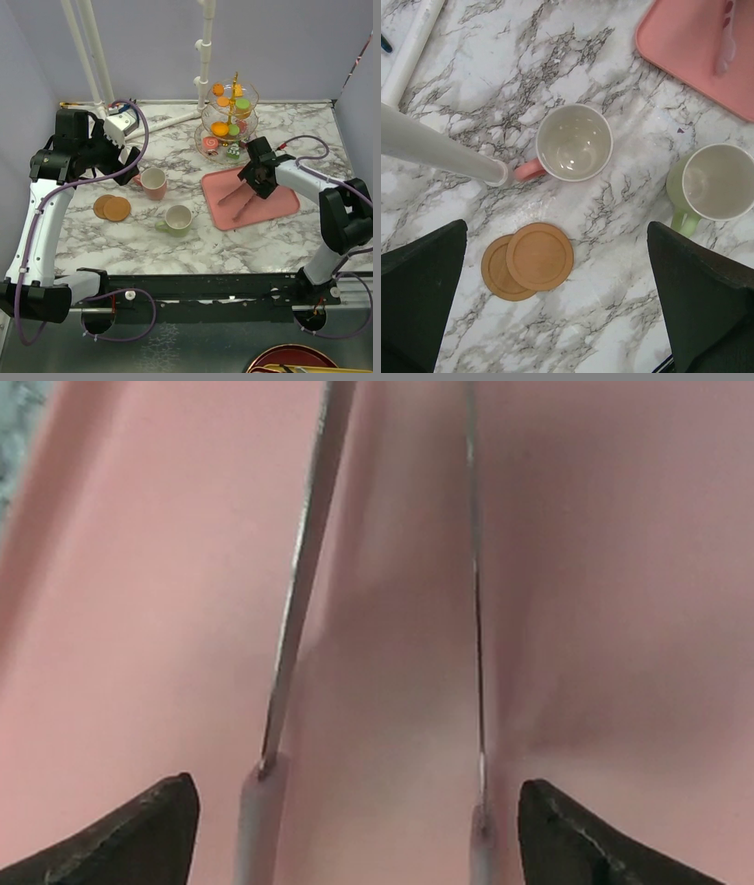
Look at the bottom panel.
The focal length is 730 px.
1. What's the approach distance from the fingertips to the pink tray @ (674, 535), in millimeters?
30 millimeters.
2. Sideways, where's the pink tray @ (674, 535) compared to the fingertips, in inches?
Right: 2.4 inches.
